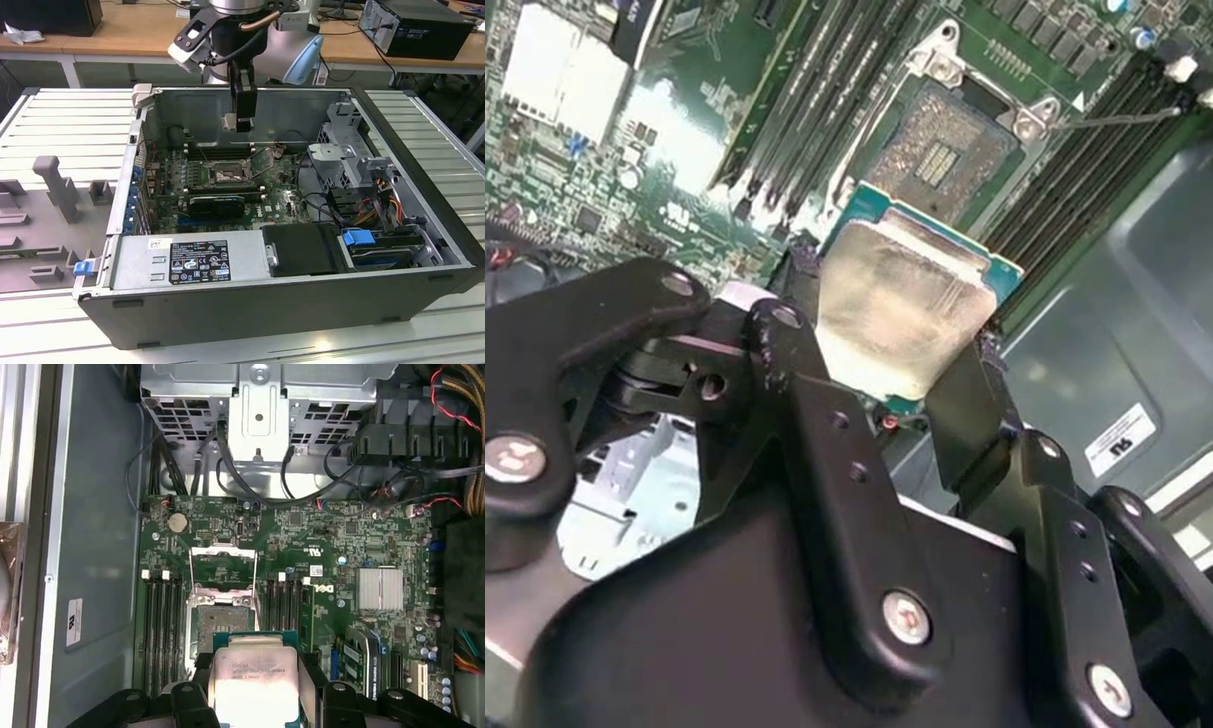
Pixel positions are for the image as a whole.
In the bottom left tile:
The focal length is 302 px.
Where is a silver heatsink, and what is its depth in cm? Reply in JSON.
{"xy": [378, 589], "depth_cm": 30.0}
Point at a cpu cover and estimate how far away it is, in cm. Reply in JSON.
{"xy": [222, 564], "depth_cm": 31.3}
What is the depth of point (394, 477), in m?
0.299
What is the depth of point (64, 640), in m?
0.191
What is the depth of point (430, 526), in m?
0.313
